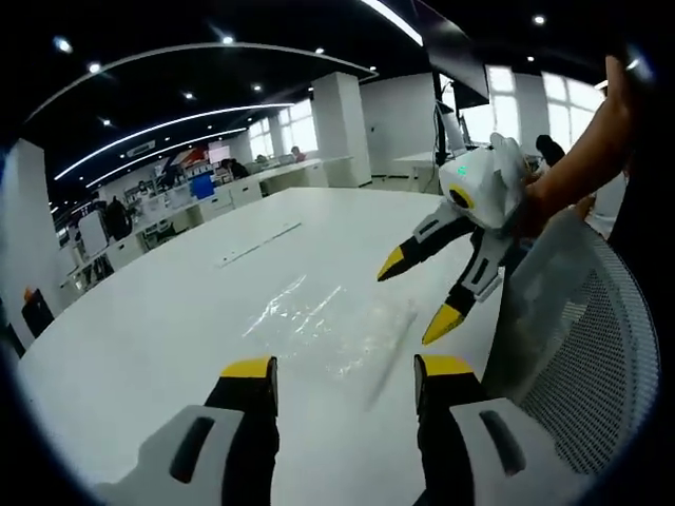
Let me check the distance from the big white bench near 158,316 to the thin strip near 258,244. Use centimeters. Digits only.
36.3
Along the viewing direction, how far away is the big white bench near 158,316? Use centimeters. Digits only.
36.1
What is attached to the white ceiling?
The ceiling is black; it has lights on it.
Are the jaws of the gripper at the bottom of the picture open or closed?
They are open, with a gap between them.
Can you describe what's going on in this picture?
A wide-angle view looks across a white table in a large office with a dark ceiling and bright strip lights. A clear, shiny plastic-like item lies on the table, and a hand on the right holds a second gripper over the tabletop. Desks, windows and a few people are in the background.
